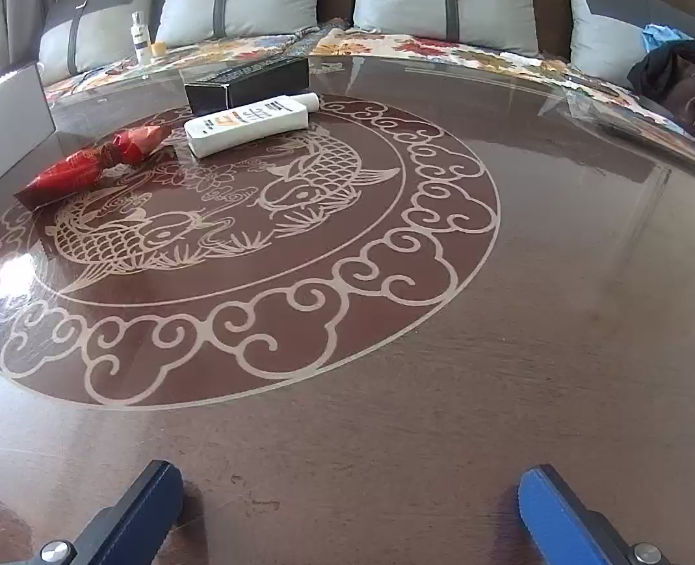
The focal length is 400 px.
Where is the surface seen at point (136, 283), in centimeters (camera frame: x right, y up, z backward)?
(-9.7, 0.3, -16.8)

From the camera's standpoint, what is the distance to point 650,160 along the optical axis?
1.016ft

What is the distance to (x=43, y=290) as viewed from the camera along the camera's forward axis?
0.554 ft

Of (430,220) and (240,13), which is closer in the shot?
(430,220)

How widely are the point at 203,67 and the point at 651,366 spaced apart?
1.968ft

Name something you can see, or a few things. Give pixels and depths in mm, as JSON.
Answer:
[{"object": "small white bottle", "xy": [139, 36], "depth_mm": 885}]

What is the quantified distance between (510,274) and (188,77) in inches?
18.85

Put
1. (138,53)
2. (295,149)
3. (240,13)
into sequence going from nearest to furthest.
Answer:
(295,149) → (138,53) → (240,13)

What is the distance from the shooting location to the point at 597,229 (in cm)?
20.5

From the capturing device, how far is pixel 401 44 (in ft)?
2.937

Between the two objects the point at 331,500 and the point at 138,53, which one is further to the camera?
the point at 138,53

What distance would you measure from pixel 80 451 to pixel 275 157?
0.669 ft

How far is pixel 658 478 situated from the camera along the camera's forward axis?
100mm

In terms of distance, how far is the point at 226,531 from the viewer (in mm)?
95

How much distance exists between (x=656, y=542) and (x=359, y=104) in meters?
0.356

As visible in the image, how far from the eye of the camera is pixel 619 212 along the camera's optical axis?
0.223 meters

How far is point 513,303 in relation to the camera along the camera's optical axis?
0.159 m

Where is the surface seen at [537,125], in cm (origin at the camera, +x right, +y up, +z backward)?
(17.2, 15.2, -32.3)
